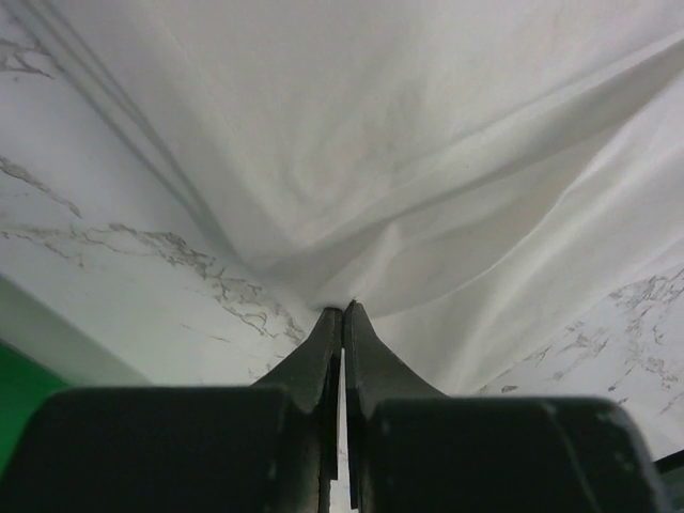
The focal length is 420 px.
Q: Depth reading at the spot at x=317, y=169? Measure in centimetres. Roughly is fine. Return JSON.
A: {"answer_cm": 14}
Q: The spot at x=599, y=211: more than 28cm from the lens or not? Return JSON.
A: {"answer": false}
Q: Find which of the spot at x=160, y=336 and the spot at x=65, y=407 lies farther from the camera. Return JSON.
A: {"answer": "spot at x=160, y=336"}
